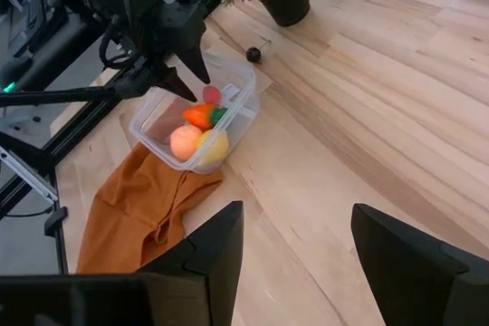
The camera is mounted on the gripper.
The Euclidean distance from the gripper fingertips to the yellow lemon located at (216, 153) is 309 mm.
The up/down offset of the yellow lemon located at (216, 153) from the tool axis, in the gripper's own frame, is 71 mm down.
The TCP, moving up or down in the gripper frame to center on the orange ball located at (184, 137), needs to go 56 mm down.
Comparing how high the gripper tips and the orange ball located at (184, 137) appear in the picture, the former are lower.
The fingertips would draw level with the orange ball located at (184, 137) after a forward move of 320 mm.
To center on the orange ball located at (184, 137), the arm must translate left.
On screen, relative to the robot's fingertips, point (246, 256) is lower.
